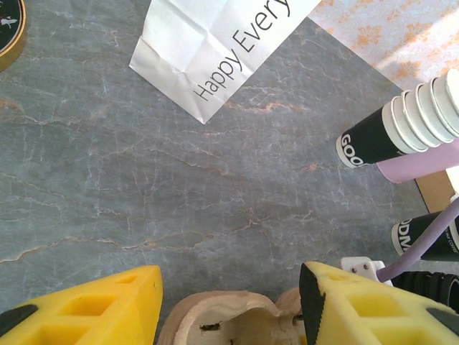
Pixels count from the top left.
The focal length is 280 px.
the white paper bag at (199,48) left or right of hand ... left
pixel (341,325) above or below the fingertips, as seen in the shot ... below
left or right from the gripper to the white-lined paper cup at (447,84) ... right
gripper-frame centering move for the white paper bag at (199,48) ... 3.0 centimetres left, 6.2 centimetres up
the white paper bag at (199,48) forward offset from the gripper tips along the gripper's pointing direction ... 22.3 centimetres
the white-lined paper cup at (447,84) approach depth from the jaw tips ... 27.9 centimetres
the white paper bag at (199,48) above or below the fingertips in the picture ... above
